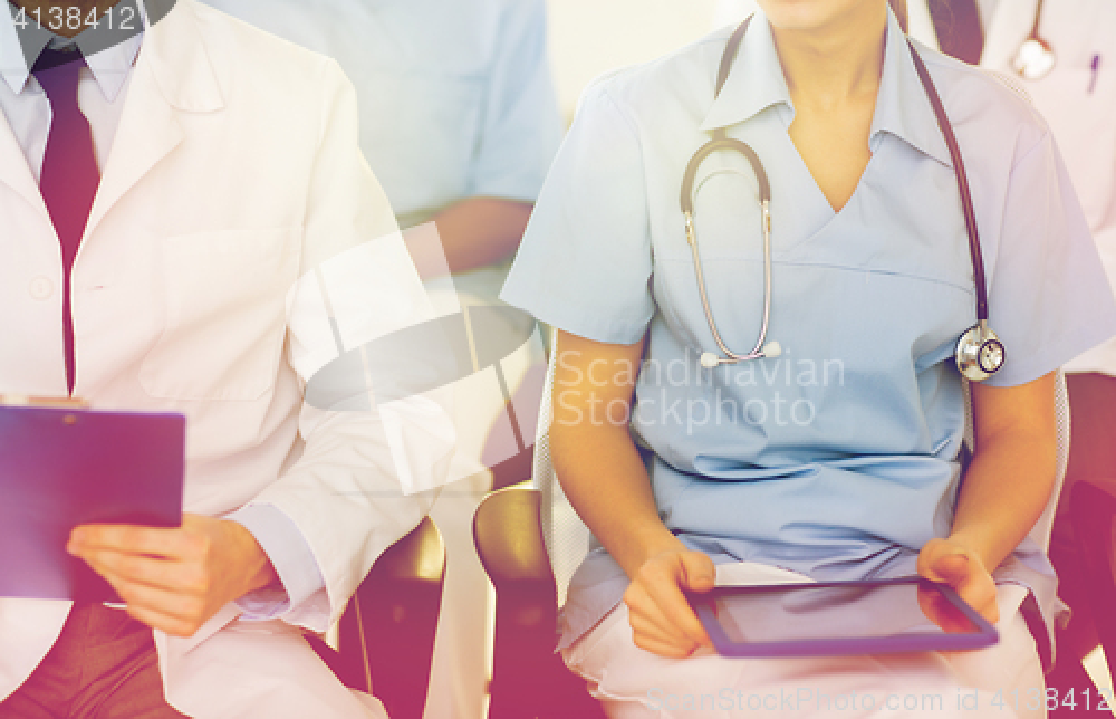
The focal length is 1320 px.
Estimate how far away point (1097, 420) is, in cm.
164.1
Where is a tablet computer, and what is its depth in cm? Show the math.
Location: (840, 619)
Endpoints: (697, 615), (994, 628)
Apparent size = √((994 − 697)² + (628 − 615)²) = 297 px
Physical size ≈ 23.6 cm
Depth = focal length × physical size / apparent size = 1320 × 23.6 / 297 = 104.9 cm
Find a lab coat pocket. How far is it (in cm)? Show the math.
Location: (222, 313)
Endpoints: (186, 398), (257, 231)
Apparent size = √((257 − 186)² + (398 − 231)²) = 181 px
Physical size ≈ 17.0 cm
Depth = focal length × physical size / apparent size = 1320 × 17.0 / 181 = 124.0 cm
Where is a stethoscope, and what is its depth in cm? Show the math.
Location: (972, 340)
Endpoints: (690, 161), (1003, 344)
Apparent size = √((1003 − 690)² + (344 − 161)²) = 363 px
Physical size ≈ 33.9 cm
Depth = focal length × physical size / apparent size = 1320 × 33.9 / 363 = 123.3 cm
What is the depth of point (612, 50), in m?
1.72
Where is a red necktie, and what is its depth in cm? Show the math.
Location: (65, 170)
Endpoints: (61, 54), (70, 389)
Apparent size = √((70 − 61)² + (389 − 54)²) = 335 px
Physical size ≈ 30.2 cm
Depth = focal length × physical size / apparent size = 1320 × 30.2 / 335 = 119.0 cm
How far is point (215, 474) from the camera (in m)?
1.24
